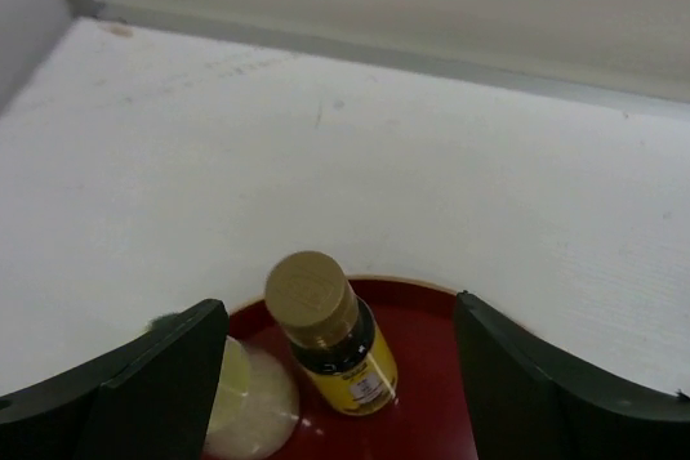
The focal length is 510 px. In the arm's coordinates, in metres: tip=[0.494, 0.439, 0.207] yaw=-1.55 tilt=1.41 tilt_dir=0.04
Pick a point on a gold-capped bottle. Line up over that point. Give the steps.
Gold-capped bottle: pixel (329, 325)
Spot straight below the gripper: (370, 381)
Offset right in the picture ≈ -0.007 m
Offset up in the picture ≈ 0.004 m
Picture right, in the arm's axes = (cos(yaw), sin(yaw)) = (cos(-1.55), sin(-1.55)) = (0.021, -1.000)
Picture up, in the arm's axes = (-sin(yaw), cos(yaw)) = (1.000, 0.021)
Move = offset right * picture right + offset up * picture up = -0.007 * (0.021, -1.000) + 0.004 * (1.000, 0.021) = (0.004, 0.007) m
Target = tip + move = (0.494, 0.439) + (0.004, 0.007) = (0.498, 0.446) m
Distance to move = sqrt(0.004^2 + 0.007^2) = 0.008 m
Lined up before moving (within 0.02 m)? 0.008 < 0.02, so yes
